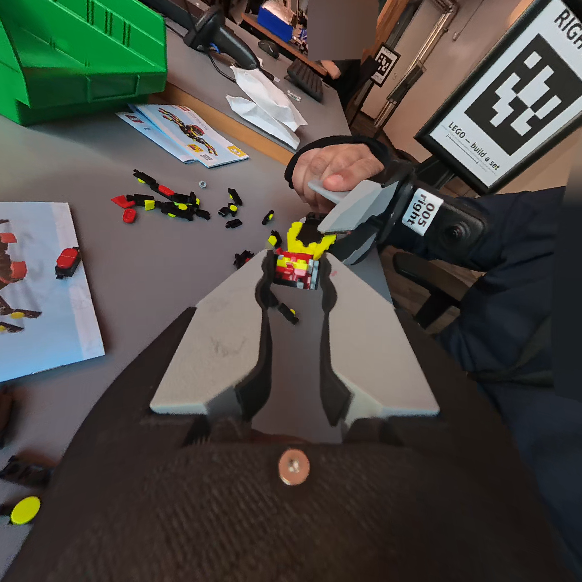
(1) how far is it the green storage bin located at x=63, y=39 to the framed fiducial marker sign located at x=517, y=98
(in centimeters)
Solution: 78.2 centimeters
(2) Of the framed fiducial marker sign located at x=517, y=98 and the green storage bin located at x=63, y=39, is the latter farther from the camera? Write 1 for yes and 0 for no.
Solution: 0
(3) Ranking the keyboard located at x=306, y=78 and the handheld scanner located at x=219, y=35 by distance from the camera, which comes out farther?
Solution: The keyboard
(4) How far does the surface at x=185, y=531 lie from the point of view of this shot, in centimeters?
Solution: 4.5 centimeters
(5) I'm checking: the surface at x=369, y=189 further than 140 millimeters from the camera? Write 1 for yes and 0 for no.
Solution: 1
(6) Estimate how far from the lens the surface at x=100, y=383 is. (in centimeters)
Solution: 15.3 centimeters
